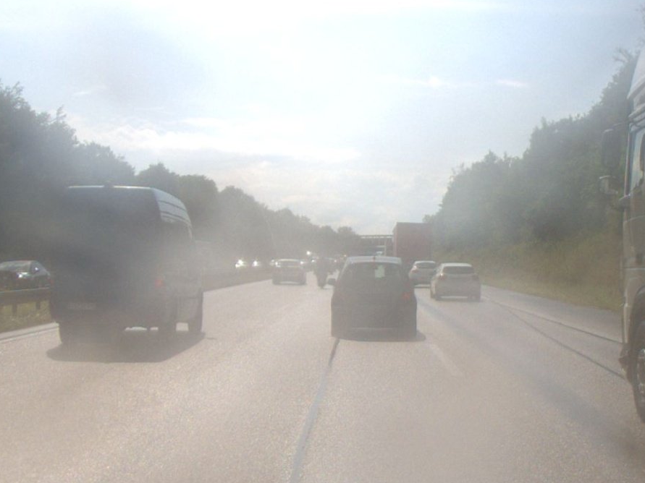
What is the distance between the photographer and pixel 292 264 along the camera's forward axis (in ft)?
227

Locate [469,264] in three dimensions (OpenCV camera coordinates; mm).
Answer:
(5717, 880, 45248)

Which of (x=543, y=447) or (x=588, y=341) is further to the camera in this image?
(x=588, y=341)

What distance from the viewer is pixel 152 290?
19.0 m

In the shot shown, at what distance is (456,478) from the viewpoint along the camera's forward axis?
26.8ft

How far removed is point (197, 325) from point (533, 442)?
1455 cm

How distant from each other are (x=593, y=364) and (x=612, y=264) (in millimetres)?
40704

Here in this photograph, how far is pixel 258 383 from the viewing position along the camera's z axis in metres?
14.2

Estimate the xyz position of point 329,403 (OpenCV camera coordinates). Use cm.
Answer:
(7, 164, 1235)

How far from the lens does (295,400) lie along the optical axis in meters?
12.5

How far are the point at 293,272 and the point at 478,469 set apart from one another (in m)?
61.0

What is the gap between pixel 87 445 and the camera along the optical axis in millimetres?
9632

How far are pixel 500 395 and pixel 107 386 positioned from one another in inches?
178

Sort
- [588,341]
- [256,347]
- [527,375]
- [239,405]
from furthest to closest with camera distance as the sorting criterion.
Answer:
[588,341] → [256,347] → [527,375] → [239,405]

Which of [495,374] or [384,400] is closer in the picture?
[384,400]

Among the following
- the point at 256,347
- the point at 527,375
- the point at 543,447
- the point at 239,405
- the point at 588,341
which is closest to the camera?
the point at 543,447

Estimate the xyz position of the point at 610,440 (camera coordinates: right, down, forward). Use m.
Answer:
(2.47, 1.63, 9.89)

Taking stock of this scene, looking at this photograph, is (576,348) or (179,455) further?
(576,348)

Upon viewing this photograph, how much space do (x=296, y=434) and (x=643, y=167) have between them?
453cm

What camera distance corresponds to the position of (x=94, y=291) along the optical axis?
18.9 metres

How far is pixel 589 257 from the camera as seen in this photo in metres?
63.6

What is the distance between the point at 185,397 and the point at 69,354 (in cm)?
599

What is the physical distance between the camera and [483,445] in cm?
962
